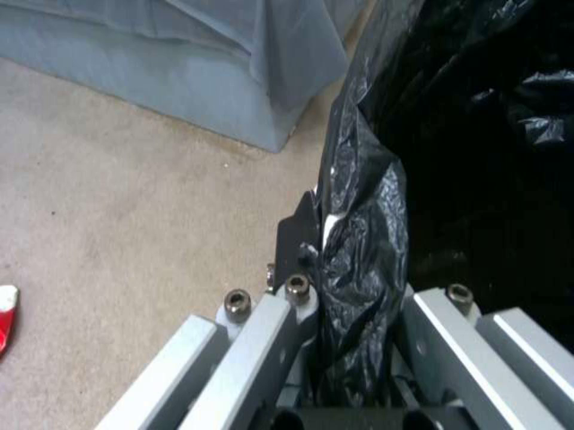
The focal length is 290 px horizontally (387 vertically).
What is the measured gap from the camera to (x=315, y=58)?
1.514 ft

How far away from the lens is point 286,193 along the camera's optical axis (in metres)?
0.560

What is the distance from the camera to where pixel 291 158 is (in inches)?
23.71

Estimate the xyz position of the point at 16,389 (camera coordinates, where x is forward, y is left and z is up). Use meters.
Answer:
(0.445, 0.411, -0.194)

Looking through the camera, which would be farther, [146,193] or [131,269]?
[146,193]

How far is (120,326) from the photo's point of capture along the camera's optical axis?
473mm

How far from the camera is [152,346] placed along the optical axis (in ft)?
1.475

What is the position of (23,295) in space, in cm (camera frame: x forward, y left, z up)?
(52.6, 47.4, -10.3)

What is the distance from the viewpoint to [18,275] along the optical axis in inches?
21.64

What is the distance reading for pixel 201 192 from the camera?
591 mm

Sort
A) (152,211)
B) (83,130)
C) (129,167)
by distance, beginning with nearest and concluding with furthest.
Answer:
(152,211) → (129,167) → (83,130)

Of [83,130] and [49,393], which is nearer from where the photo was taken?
[49,393]

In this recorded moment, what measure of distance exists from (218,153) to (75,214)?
310 mm

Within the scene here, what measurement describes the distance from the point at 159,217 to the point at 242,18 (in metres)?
0.320

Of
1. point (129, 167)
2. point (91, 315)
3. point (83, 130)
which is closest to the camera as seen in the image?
point (91, 315)

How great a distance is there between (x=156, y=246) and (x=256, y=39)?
0.326 metres

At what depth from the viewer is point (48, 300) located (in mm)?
515

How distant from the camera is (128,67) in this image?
0.672m

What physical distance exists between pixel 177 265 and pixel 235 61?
0.286 m

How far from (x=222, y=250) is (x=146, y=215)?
0.181 m

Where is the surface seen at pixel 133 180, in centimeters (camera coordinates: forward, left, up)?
(63.2, 33.1, 6.3)

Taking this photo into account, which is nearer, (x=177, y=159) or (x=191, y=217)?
(x=191, y=217)

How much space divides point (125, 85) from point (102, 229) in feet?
1.009
